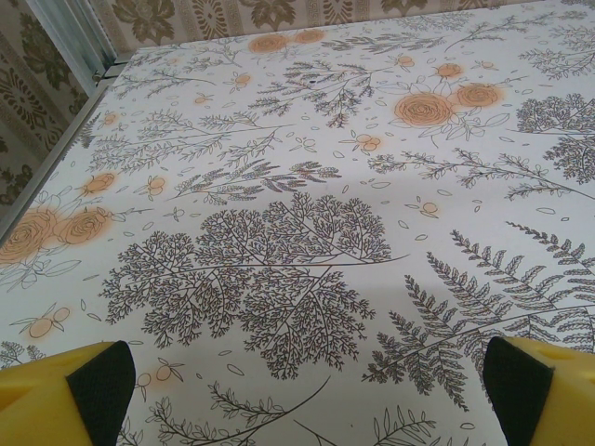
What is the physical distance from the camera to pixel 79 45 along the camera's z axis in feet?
1.307

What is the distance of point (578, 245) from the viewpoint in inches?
6.88

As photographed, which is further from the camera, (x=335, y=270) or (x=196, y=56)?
(x=196, y=56)

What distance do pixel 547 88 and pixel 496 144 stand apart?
0.243 feet

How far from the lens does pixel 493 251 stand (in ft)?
0.588

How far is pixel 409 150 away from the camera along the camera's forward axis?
0.764 feet

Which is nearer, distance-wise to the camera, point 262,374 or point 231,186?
point 262,374

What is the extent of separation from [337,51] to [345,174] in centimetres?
16.0

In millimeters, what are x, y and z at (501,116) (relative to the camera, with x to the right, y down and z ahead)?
(135, -72, 242)

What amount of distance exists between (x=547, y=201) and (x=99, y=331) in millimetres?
244

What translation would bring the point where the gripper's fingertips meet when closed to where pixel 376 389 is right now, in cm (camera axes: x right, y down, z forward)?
(2.9, 3.3, 5.3)

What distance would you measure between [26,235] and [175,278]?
11.7cm

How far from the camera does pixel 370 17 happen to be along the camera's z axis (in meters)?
0.389

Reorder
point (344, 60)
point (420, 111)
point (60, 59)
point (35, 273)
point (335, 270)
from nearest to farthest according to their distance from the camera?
point (335, 270), point (35, 273), point (420, 111), point (344, 60), point (60, 59)

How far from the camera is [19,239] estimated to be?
0.756 ft

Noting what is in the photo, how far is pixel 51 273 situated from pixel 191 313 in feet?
0.315

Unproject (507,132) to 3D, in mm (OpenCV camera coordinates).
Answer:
(133, -59, 231)

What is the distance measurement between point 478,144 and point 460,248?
0.274 ft

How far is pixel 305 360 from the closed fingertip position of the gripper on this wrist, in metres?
0.069

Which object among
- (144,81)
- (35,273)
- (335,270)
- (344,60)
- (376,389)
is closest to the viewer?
(376,389)

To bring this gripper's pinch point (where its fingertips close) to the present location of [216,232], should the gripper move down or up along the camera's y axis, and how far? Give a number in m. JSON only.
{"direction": "up", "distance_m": 0.029}

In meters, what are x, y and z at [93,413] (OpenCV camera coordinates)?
(-0.045, 0.041, 0.078)

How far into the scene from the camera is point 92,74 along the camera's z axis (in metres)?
0.419

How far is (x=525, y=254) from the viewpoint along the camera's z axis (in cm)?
17.6

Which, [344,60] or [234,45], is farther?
[234,45]

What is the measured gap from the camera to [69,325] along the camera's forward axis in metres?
0.185

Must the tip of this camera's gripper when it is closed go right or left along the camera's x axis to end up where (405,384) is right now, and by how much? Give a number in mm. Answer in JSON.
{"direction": "right", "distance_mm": 41}
